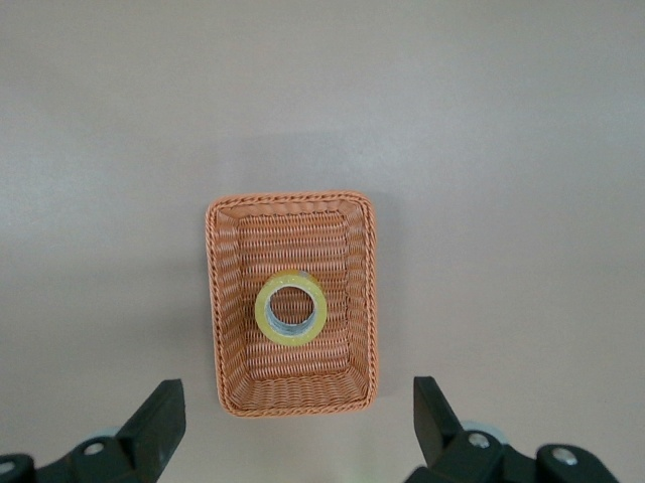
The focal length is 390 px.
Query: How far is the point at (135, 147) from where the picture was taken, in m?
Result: 0.598 metres.
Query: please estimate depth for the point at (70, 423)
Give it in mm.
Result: 649 millimetres.
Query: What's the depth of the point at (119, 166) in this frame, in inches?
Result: 23.7 inches.
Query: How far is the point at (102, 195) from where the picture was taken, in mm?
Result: 606 millimetres.
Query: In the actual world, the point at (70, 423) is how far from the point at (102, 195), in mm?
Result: 388 millimetres.
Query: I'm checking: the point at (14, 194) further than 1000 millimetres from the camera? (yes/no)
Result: No.
